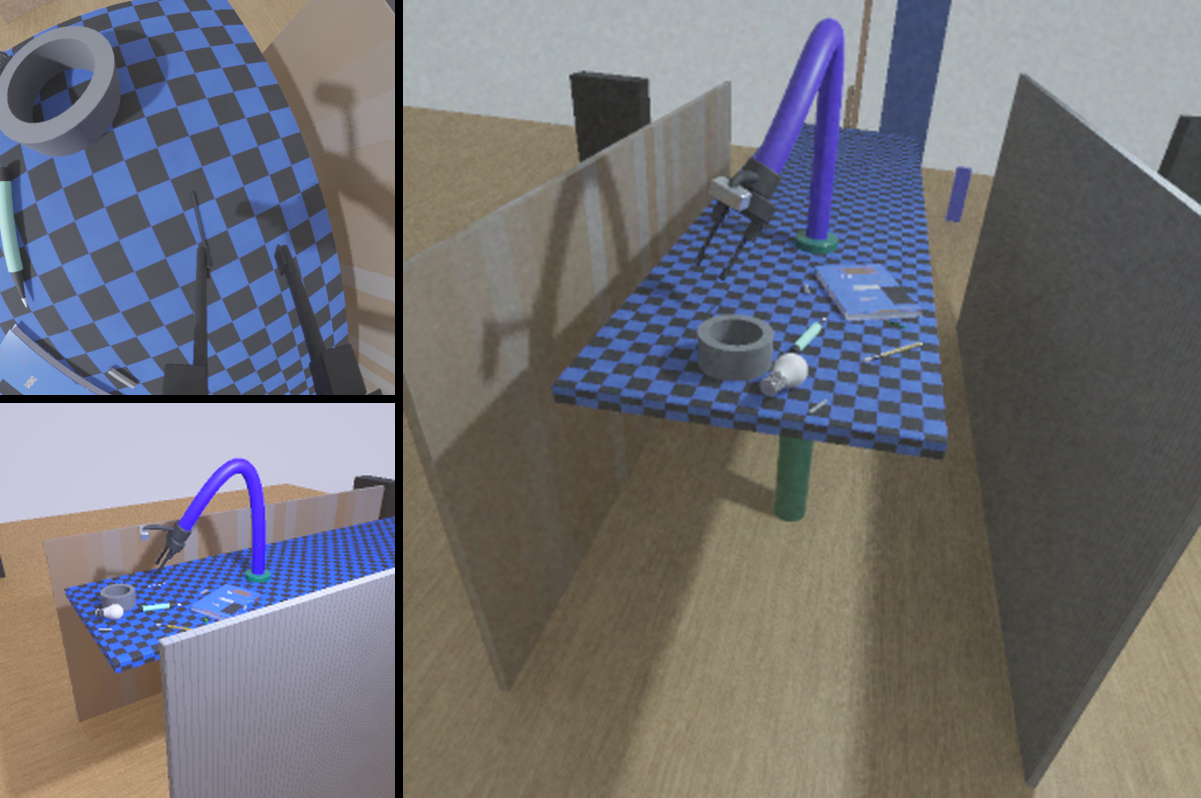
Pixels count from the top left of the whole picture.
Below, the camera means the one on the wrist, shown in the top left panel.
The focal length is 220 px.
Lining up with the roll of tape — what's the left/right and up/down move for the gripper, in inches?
6.7 inches left, then 5.3 inches up
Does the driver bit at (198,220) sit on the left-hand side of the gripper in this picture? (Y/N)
Y
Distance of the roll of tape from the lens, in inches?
5.3 inches
